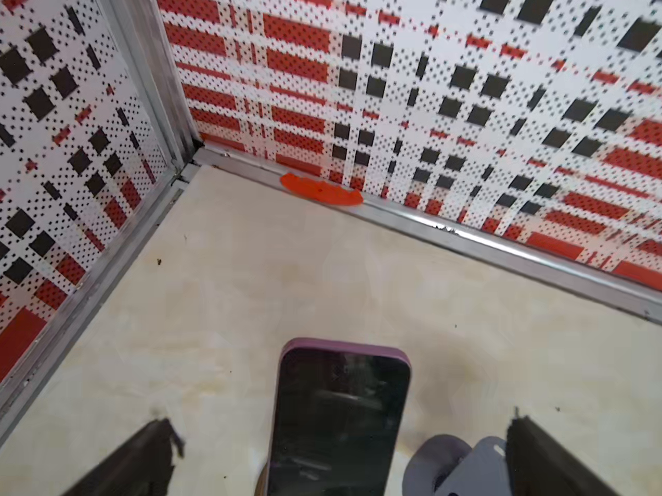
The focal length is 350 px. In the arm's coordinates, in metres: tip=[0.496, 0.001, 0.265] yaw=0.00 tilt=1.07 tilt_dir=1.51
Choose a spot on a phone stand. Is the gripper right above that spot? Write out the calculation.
Phone stand: at (454, 483)
Going straight down, the gripper lands at: (311, 473)
Gap right in the picture ≈ 0.105 m
Gap up in the picture ≈ -0.004 m
Picture right, in the arm's axes = (cos(yaw), sin(yaw)) = (cos(0.00), sin(0.00)) = (1.000, 0.000)
Picture up, in the arm's axes = (-sin(yaw), cos(yaw)) = (0.000, 1.000)
Move = gap right × picture right + gap up × picture up = 0.105 × (1.000, 0.000) + (-0.004) × (0.000, 1.000) = (0.105, -0.004) m
New position = tip + move = (0.496, 0.001) + (0.105, -0.004) = (0.601, -0.003) m
Length of the move = √(0.105² + (-0.004)²) = 0.105 m
Lined up (within 0.02 m)? 0.105 ≥ 0.02, so no
